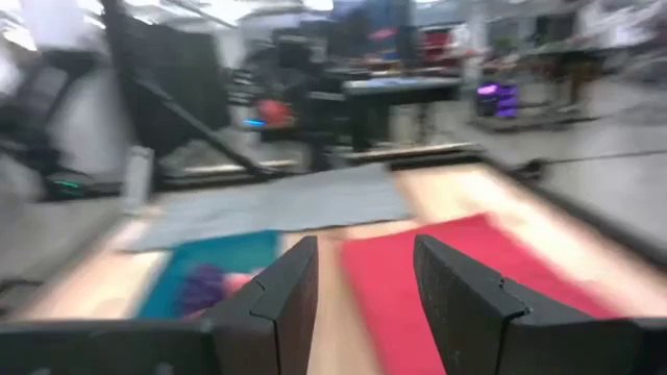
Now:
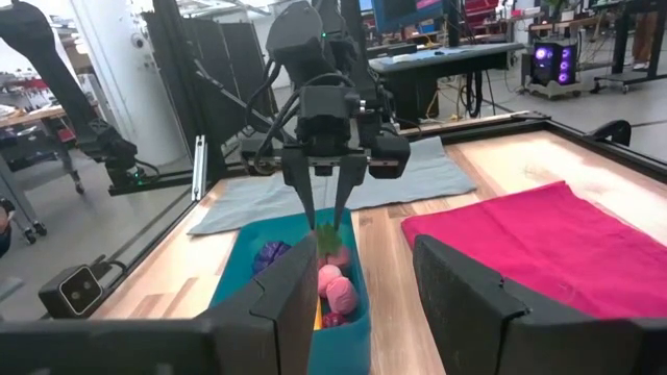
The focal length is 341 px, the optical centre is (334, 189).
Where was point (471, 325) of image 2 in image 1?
on the gripper
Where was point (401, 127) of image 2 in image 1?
[353, 150]
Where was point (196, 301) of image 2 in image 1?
hidden
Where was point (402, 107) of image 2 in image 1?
[357, 131]
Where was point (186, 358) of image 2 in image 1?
on the gripper
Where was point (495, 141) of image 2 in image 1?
[435, 169]
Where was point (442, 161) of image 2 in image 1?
[383, 187]
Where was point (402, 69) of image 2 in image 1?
[360, 94]
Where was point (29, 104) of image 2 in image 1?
out of view
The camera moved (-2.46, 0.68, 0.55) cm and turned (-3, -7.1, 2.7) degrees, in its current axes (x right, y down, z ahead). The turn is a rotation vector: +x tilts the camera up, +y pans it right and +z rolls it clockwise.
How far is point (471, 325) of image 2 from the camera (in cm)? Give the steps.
Same point in image 1: it moves with the camera, so can't triangulate
Depth by eye ~ 7.0 cm
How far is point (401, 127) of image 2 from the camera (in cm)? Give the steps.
Same point in image 1: (353, 150)
Lens distortion: small
Without the rotation = (353, 150) rotated by (3, 7.1, -2.7) degrees = (394, 129)
Shift in x = 394 - 401 = -7 px, too small to triangulate
Depth by eye ~ 90.1 cm
